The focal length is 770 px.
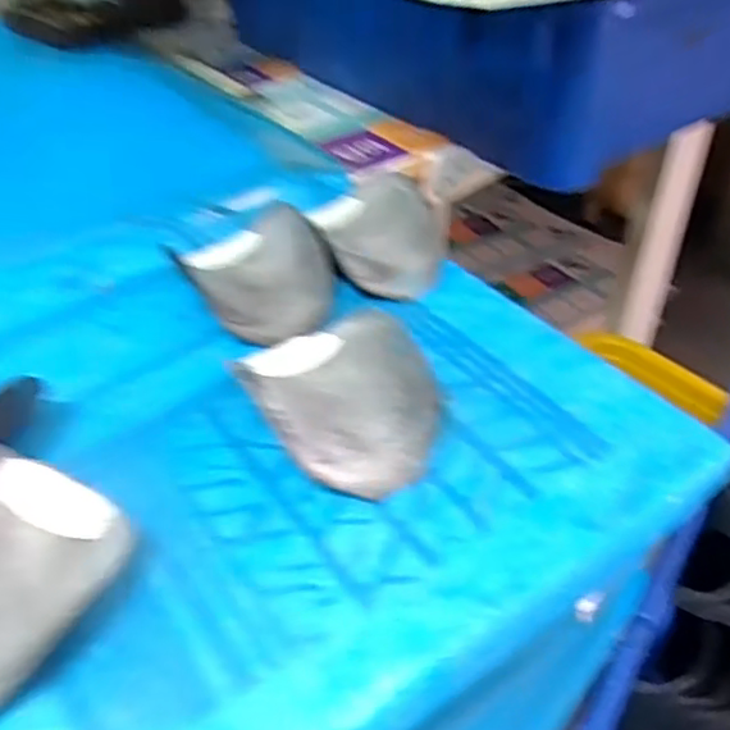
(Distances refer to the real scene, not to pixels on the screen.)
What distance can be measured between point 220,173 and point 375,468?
422 millimetres

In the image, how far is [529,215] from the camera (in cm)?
209.7

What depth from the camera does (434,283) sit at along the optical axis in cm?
57.1

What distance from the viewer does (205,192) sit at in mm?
699

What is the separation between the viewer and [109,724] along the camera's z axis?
0.325 meters

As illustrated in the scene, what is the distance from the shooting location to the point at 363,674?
1.106ft

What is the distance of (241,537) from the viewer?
40.1cm

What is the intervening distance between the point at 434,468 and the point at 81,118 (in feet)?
2.098

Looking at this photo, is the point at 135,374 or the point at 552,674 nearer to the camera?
the point at 552,674

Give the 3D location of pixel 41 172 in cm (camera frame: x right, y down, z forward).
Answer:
(-32.1, -19.1, 76.2)

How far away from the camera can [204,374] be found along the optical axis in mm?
496

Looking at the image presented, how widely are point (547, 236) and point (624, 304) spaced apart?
727mm

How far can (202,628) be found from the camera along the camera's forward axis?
0.362m

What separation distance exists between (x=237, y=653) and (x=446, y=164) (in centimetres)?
55.7

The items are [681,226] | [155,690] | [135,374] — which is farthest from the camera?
[681,226]

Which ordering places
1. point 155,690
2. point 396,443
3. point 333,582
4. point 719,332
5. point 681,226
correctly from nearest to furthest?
point 155,690 < point 333,582 < point 396,443 < point 681,226 < point 719,332

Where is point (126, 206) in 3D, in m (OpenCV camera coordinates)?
(-0.215, -0.142, 0.690)

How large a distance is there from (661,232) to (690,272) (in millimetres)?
847

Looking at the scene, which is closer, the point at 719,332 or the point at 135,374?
the point at 135,374

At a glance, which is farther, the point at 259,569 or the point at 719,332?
the point at 719,332

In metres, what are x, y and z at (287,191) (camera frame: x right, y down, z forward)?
(-0.069, -0.154, 0.682)

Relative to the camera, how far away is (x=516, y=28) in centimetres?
60.4

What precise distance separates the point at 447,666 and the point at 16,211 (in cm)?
56.8
